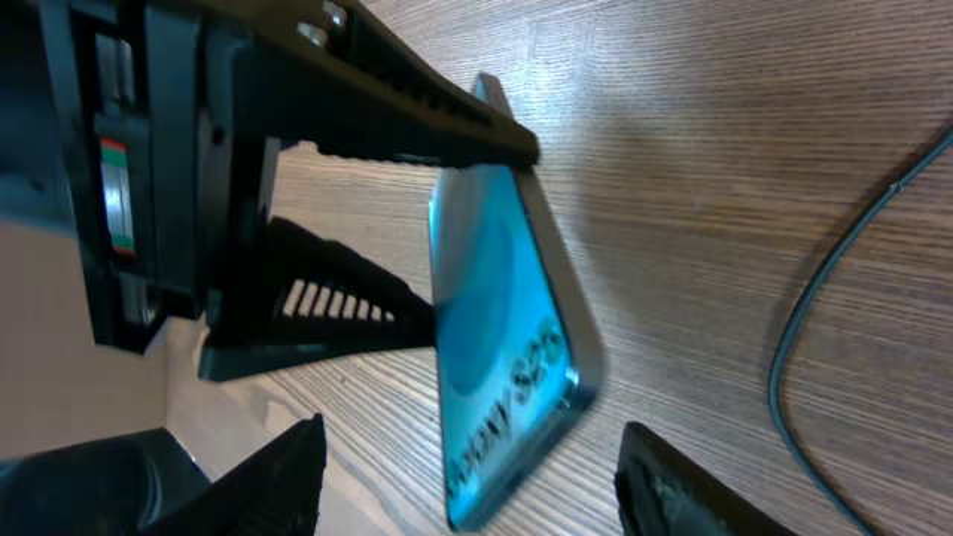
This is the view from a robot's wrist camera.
offset fingertips→the phone, gripper frame, all three axes
0.4 inches right, 0.6 inches up, 0.2 inches forward.

